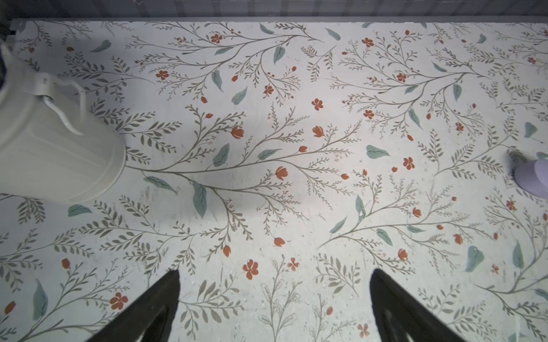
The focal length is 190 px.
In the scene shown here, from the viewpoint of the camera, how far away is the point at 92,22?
0.919ft

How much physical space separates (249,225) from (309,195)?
79mm

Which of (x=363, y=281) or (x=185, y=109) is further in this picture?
(x=185, y=109)

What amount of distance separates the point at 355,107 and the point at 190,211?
0.844 feet

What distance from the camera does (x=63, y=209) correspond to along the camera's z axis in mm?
210

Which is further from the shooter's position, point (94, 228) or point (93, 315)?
point (94, 228)

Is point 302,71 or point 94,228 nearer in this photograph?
point 94,228

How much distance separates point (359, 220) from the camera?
234 millimetres

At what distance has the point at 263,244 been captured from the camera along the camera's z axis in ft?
0.713

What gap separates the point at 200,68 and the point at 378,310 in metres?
0.310

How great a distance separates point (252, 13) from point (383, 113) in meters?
0.264

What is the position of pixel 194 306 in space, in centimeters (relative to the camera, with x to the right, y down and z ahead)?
(-8.1, 13.0, 19.5)

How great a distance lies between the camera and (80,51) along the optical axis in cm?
26.5

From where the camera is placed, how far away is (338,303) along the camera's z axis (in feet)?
0.681

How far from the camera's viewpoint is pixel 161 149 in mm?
237

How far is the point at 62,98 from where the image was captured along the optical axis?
0.531 feet

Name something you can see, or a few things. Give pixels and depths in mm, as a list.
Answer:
- white cup [59,148]: 156 mm

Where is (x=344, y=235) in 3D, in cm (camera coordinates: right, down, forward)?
(8.4, 7.3, 22.8)
